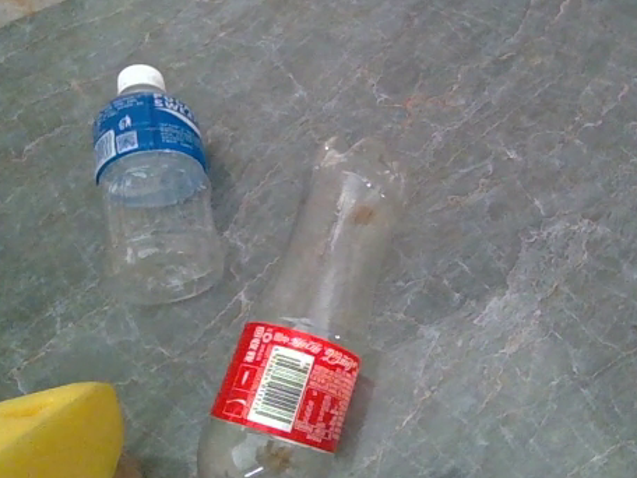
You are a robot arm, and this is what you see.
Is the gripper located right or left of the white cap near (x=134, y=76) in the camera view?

right

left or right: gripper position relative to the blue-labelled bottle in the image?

right

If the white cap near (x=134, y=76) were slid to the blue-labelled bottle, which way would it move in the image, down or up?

down

